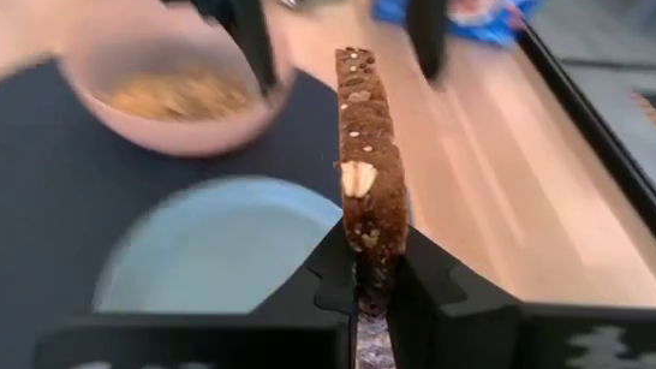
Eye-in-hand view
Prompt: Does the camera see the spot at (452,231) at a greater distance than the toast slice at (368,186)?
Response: yes

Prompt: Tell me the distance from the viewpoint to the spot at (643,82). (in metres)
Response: approximately 2.273 m

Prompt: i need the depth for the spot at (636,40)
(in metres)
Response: approximately 2.578 m

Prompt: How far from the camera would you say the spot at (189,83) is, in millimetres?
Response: approximately 339 mm

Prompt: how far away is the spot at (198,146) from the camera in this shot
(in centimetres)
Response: approximately 28.4 cm

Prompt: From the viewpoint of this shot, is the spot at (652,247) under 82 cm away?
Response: yes

